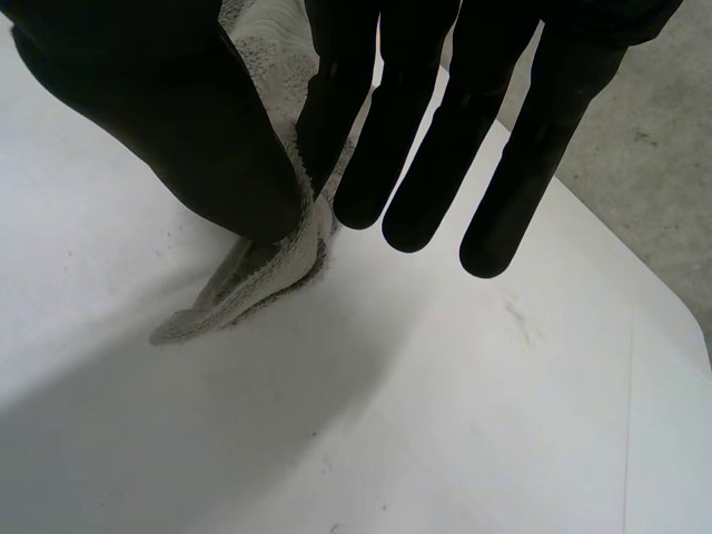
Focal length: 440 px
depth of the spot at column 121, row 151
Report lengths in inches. I'd estimate 8.1in.
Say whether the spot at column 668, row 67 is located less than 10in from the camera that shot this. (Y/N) N
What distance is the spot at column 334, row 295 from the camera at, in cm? Close to 22.6cm.
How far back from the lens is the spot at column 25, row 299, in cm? It's 14.5cm away.
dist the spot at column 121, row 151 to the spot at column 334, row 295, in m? They're about 0.123m apart.
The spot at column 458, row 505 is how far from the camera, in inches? About 7.5in from the camera.
